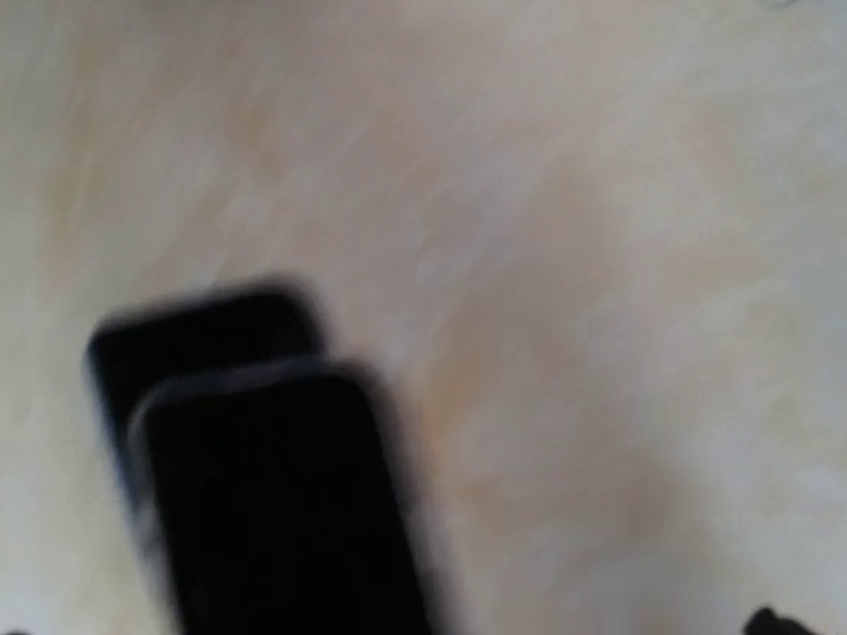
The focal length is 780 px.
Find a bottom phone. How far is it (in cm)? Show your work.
Pixel: (192, 337)
Edges: (104, 420), (286, 285)
Size in pixels = √((286 - 104)² + (420 - 285)²) = 227 px
Actual size ≈ 7.0 cm
Depth = focal length × actual size / size in pixels = 780 × 7.0 / 227 = 24.1 cm
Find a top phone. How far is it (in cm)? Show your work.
Pixel: (279, 511)
Edges: (143, 531), (398, 492)
Size in pixels = √((398 - 143)² + (531 - 492)²) = 258 px
Actual size ≈ 7.6 cm
Depth = focal length × actual size / size in pixels = 780 × 7.6 / 258 = 23.0 cm
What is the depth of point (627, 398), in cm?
27.6
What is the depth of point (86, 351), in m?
0.224
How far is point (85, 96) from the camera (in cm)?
26.5
